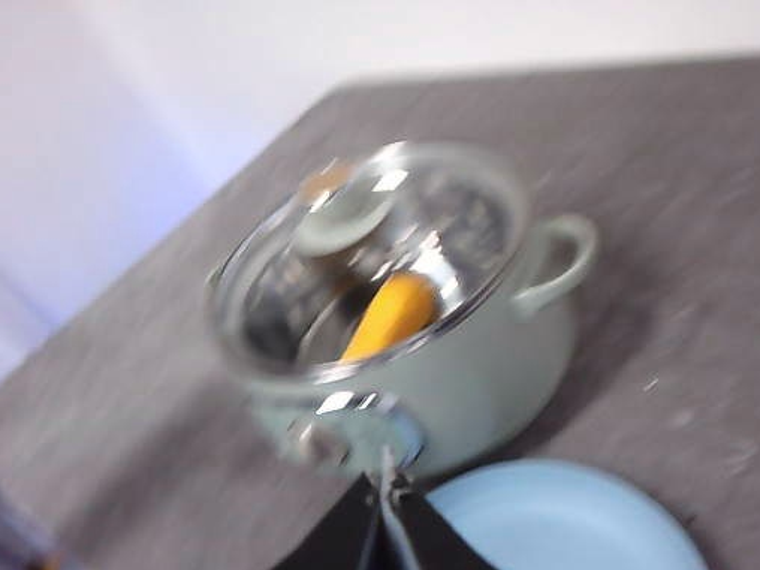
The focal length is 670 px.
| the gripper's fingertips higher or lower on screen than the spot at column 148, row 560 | higher |
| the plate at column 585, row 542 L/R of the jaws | right |
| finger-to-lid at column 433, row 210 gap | 42 centimeters |
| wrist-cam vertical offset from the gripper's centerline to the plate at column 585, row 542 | 18 centimeters down |
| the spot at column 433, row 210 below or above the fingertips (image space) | above |
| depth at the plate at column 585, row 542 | 40 centimeters |
